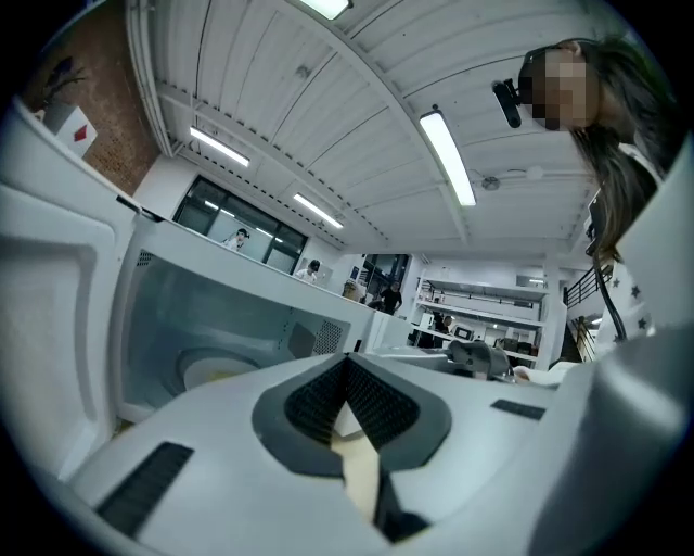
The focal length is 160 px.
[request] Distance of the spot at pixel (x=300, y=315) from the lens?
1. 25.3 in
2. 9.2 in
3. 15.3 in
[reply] 3. 15.3 in
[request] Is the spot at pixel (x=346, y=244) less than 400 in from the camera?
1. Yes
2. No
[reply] 1. Yes
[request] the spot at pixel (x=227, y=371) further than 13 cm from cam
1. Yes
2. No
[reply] 1. Yes
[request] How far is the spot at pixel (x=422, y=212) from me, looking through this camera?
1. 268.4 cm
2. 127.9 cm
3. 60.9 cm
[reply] 1. 268.4 cm
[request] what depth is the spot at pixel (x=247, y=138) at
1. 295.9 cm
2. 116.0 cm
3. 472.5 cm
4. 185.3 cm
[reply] 4. 185.3 cm
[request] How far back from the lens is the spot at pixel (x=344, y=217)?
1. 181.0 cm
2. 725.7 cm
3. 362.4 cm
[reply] 3. 362.4 cm
